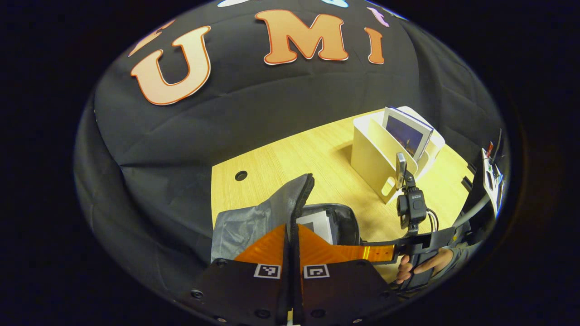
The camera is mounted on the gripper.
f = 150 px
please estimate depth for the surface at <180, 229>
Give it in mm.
That's 615 mm.
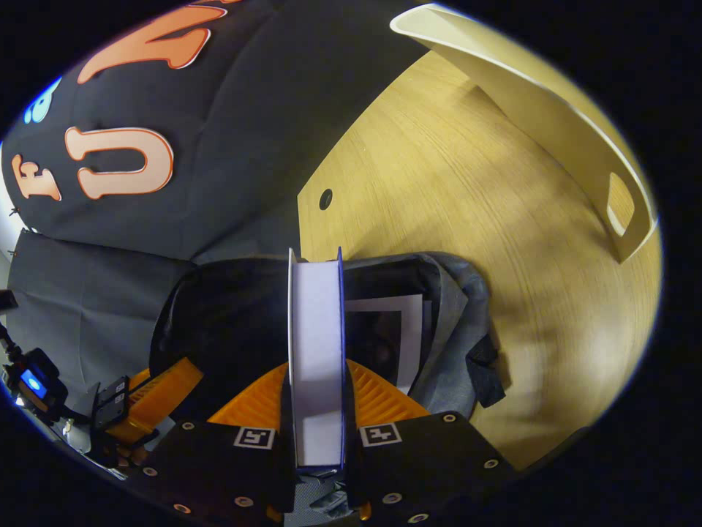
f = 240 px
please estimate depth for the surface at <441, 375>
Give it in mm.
That's 194 mm.
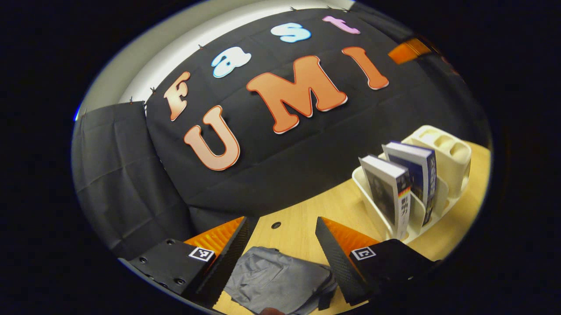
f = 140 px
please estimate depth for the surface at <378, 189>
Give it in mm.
That's 273 mm.
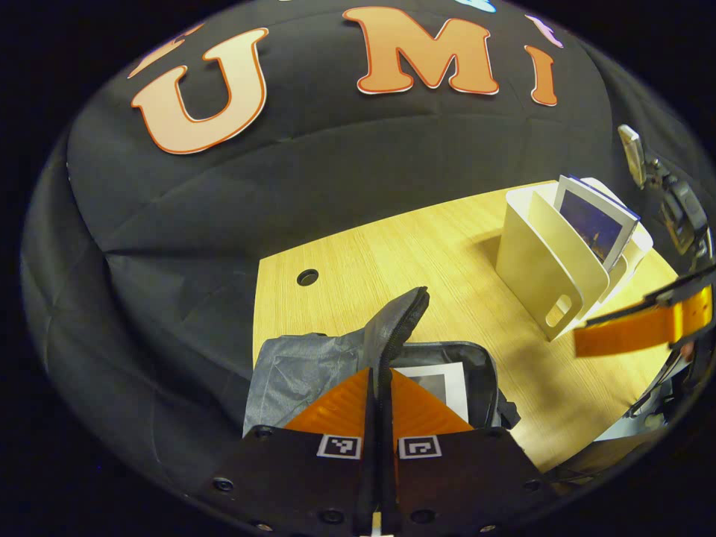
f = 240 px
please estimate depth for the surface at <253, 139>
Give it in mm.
That's 402 mm.
